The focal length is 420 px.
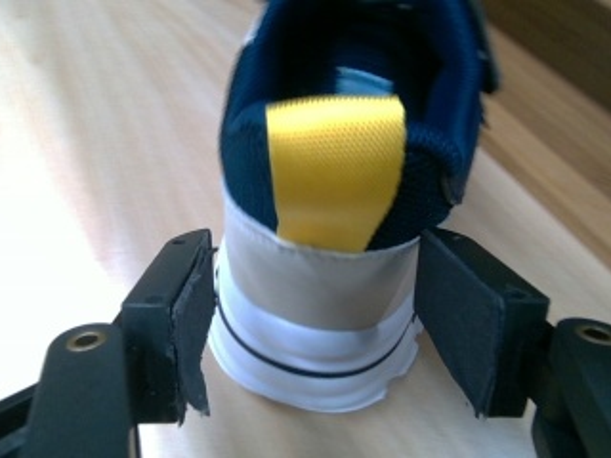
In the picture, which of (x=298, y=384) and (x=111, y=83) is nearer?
(x=298, y=384)

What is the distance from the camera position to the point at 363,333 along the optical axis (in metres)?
0.112

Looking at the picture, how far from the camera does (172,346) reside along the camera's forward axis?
0.068 m

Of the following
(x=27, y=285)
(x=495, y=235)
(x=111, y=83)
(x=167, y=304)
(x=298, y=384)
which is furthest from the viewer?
(x=111, y=83)

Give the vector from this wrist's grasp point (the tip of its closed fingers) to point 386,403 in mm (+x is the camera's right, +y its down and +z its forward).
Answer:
(27, 56, 38)

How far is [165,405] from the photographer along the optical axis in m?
0.070

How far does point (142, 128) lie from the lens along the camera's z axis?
0.208 metres

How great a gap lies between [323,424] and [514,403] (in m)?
0.085

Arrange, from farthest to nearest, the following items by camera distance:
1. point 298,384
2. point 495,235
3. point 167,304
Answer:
point 495,235 > point 298,384 > point 167,304

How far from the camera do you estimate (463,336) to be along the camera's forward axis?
0.265 ft

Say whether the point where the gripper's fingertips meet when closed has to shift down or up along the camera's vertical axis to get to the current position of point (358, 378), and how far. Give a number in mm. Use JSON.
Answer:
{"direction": "down", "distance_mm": 38}

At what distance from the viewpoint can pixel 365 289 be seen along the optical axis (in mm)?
97

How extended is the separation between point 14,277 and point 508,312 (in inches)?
7.02

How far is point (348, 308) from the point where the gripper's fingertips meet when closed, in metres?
0.017

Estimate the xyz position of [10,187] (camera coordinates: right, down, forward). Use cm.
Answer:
(-13.7, -1.9, 18.4)

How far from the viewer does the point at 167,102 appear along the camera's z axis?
0.219 meters

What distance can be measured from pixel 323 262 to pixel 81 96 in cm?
18.7

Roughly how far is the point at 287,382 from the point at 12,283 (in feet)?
0.397

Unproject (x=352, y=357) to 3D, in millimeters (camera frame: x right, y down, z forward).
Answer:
(13, 36, 117)

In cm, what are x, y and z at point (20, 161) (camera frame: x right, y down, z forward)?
(-13.8, -3.3, 19.2)

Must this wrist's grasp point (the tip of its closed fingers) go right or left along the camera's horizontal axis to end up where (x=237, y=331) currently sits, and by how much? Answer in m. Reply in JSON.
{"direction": "left", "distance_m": 0.022}

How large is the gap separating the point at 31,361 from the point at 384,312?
0.130m

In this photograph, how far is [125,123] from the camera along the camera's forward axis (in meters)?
0.209

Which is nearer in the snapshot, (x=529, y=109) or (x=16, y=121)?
(x=16, y=121)

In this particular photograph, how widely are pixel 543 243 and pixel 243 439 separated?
15.1 cm

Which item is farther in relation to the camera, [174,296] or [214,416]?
[214,416]

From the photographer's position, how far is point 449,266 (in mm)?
85
